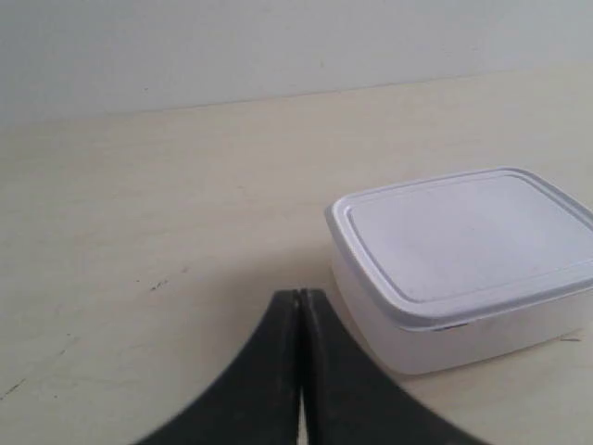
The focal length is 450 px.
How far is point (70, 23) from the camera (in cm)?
56.4
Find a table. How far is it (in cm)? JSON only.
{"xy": [158, 283], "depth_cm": 37.4}
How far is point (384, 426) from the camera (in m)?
0.061
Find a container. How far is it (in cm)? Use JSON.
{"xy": [463, 260], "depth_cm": 30.1}
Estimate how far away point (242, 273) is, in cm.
38.0
